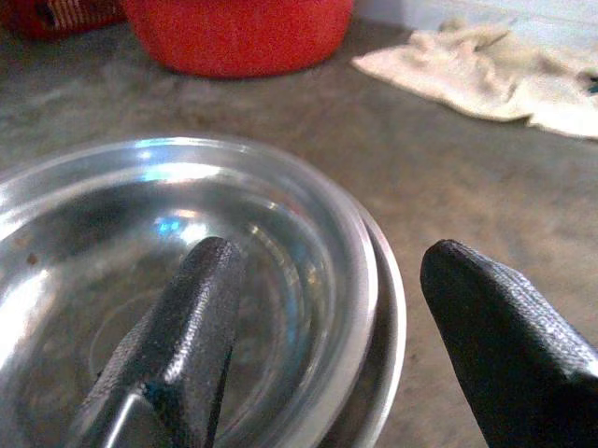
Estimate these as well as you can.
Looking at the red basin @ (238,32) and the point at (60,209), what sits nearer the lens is the point at (60,209).
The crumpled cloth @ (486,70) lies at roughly 335mm from the camera.
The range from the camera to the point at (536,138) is 270mm.
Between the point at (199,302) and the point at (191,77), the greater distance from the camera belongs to the point at (191,77).
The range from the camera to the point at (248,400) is 127mm.
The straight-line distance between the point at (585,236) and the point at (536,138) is 100mm.
